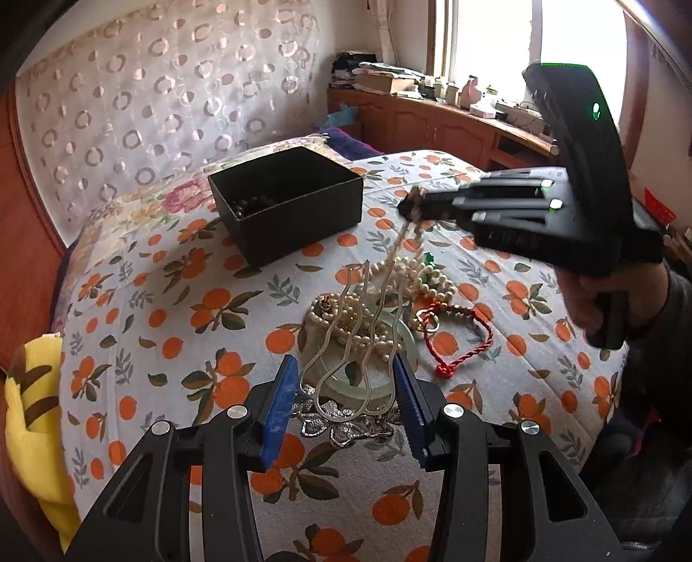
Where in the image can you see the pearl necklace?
(425, 283)

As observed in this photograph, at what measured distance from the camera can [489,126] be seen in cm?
98.5

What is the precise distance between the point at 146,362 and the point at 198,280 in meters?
0.09

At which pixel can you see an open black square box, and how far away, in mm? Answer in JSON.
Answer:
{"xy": [294, 216], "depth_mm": 223}

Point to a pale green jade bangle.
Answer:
(408,346)

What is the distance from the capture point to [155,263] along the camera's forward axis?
0.808 feet

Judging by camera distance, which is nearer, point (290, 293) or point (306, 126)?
point (290, 293)

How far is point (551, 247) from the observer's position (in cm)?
9.5

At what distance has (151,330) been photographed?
7.50 inches

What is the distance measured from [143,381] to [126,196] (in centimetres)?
134.0

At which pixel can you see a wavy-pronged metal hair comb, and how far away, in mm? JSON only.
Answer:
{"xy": [347, 351], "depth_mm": 183}

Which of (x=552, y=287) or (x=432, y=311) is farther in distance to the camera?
(x=552, y=287)

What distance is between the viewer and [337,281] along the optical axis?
0.751 feet

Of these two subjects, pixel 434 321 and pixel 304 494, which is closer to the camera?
pixel 304 494

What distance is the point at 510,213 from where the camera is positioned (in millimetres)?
118

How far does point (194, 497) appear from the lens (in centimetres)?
11.1

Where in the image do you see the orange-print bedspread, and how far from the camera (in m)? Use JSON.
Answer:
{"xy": [173, 311], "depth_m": 0.205}

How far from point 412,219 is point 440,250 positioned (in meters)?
0.10

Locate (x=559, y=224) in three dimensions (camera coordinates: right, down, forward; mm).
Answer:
(103, -34, 94)

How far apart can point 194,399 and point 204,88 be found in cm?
208.6

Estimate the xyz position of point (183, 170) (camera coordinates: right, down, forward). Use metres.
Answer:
(-1.238, -0.946, 1.590)

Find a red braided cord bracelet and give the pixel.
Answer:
[469,342]

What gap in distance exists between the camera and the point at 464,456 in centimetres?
5.6
